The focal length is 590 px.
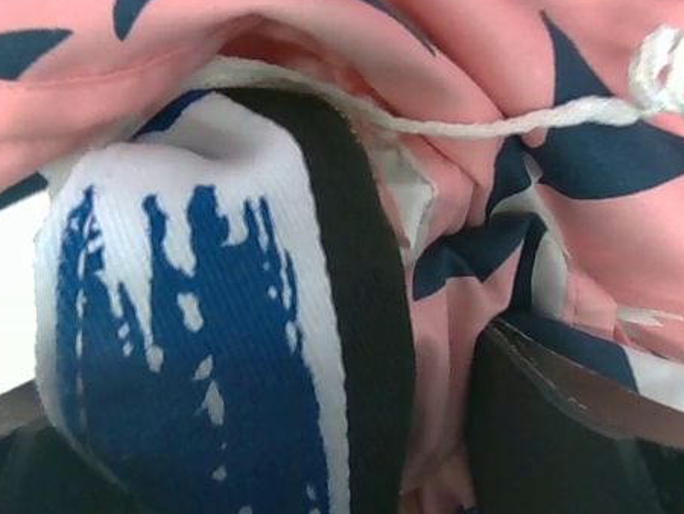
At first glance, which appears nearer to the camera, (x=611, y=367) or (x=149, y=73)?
(x=149, y=73)

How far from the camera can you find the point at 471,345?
4.60 inches

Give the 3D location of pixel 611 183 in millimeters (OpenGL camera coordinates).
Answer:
(49, 13, -107)

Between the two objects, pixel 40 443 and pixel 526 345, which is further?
pixel 526 345

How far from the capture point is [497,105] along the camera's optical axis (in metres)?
0.102

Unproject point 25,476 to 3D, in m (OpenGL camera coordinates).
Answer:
(-0.036, -0.025, -0.067)

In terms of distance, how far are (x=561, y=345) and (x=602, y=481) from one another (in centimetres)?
4.7

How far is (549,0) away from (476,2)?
14 millimetres

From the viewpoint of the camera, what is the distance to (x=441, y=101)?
0.322ft

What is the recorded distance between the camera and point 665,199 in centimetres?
11.0

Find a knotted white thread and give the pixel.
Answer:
(575, 113)

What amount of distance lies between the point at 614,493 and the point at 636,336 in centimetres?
7.1

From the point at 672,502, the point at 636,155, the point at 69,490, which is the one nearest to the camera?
the point at 672,502

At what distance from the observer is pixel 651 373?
11.3 cm

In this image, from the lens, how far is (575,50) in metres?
0.099

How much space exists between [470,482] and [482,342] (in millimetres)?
34

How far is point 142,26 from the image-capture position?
0.079 metres

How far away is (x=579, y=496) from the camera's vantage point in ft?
0.250
